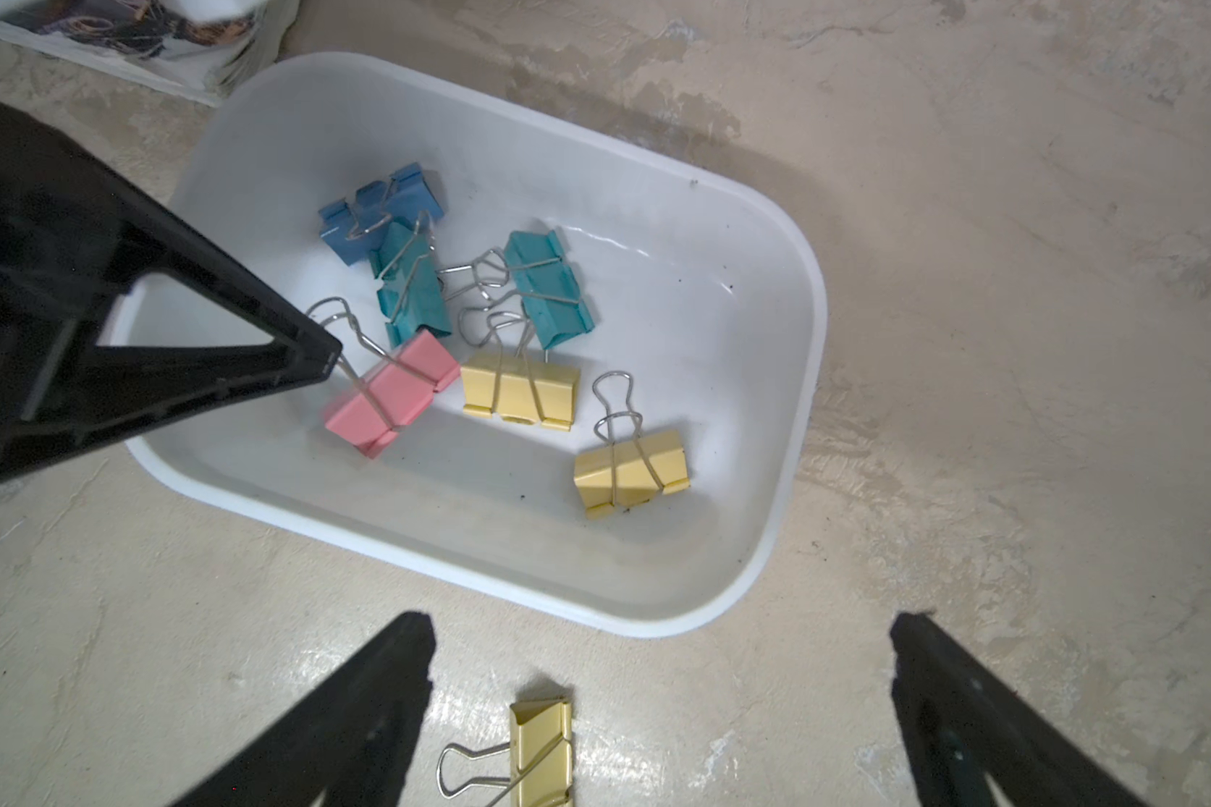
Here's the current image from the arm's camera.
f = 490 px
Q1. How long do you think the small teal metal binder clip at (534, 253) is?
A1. approximately 58 millimetres

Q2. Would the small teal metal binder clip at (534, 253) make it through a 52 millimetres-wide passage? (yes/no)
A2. yes

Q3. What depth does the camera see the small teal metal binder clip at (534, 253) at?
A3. approximately 250 millimetres

